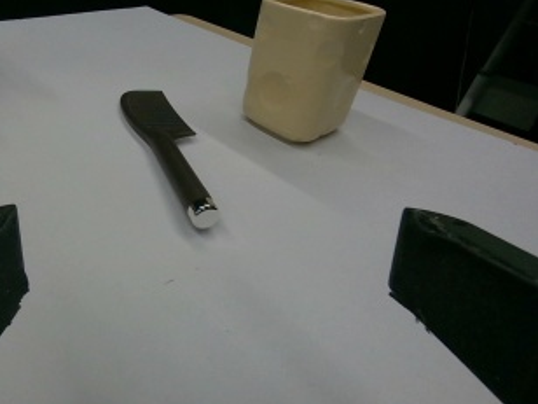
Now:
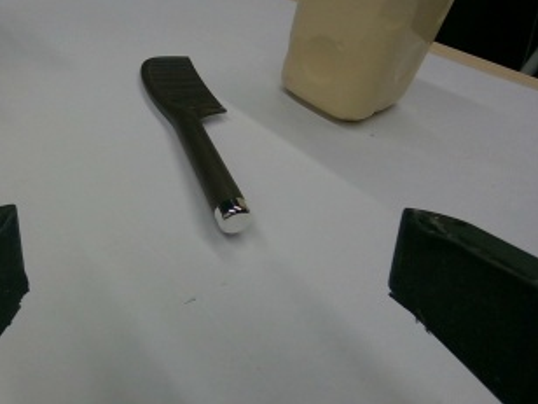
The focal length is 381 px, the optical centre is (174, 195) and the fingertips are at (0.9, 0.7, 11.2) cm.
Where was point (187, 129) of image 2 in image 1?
[162, 147]
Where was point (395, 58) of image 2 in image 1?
[332, 90]
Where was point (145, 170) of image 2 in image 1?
[126, 181]
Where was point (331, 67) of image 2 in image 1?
[281, 97]
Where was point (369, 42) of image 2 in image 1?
[310, 77]
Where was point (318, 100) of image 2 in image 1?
[273, 125]
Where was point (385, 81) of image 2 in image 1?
[325, 109]
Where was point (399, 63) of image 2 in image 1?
[335, 94]
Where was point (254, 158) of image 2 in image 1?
[220, 171]
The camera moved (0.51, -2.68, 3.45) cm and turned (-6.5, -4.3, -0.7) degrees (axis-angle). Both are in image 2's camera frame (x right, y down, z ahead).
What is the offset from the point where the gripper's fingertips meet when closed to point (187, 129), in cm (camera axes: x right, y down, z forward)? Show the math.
Match in image 1: (162, 147)
Lens distortion: small
With the camera's turn undone = (162, 147) rotated by (6.5, 4.3, 0.7) degrees = (192, 102)
Shift in y = 102 - 129 = -27 px
Pixels from centre = 102 - 195 = -93 px
Depth = (focal length × move down - pixels from centre × move ahead) / shift = (381 × (-2.68) - (-93) × 3.45) / (-27) = (-1021.08 - (-320.85)) / (-27) = -700.23 / (-27) = 25.9 cm
Right of the camera = (x - centre x) × depth / focal length = (187 - 174) × 25.9 / 381 = 0.9 cm
Down from the camera = (y - centre y) × depth / focal length = (129 - 195) × 25.9 / 381 = -4.5 cm
Offset = (right, down, depth) - fingertips = (0.9, -4.5, 25.9) - (0.9, 0.7, 11.2) = (0.0, -5.2, 14.7) cm
Between the fingers? no
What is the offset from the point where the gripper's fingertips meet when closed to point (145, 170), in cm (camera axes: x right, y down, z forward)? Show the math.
Match in image 1: (126, 181)
Lens distortion: small
With the camera's turn undone = (126, 181) rotated by (6.5, 4.3, 0.7) degrees = (155, 137)
Shift in y = 137 - 170 = -33 px
Pixels from centre = 137 - 195 = -58 px
Depth = (focal length × move down - pixels from centre × move ahead) / shift = (381 × (-2.68) - (-58) × 3.45) / (-33) = (-1021.08 - (-200.1)) / (-33) = -820.98 / (-33) = 24.9 cm
Right of the camera = (x - centre x) × depth / focal length = (145 - 174) × 24.9 / 381 = -1.9 cm
Down from the camera = (y - centre y) × depth / focal length = (170 - 195) × 24.9 / 381 = -1.6 cm
Offset = (right, down, depth) - fingertips = (-1.9, -1.6, 24.9) - (0.9, 0.7, 11.2) = (-2.8, -2.3, 13.7) cm
Between the fingers? no
